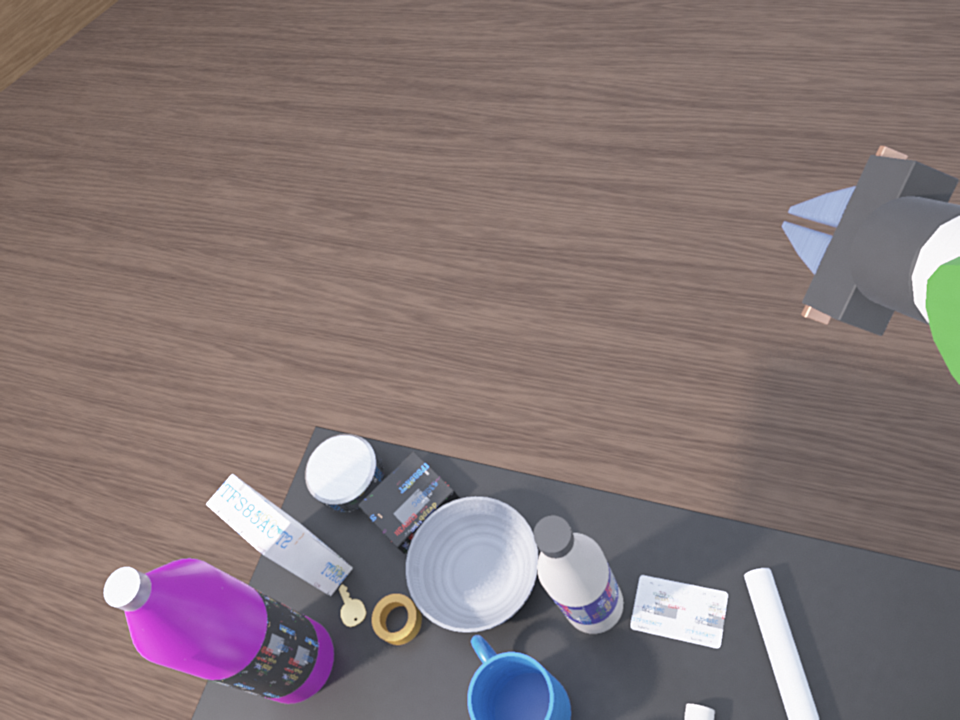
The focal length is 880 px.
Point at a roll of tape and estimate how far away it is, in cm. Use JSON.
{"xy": [383, 613], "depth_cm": 92.6}
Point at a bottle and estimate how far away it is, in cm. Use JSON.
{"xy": [222, 630], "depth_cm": 73.1}
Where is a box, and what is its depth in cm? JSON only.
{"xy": [278, 535], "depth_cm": 83.2}
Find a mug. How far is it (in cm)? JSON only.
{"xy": [514, 688], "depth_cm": 86.4}
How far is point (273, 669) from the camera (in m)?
0.82
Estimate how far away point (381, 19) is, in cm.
284.5
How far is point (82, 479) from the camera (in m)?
2.27
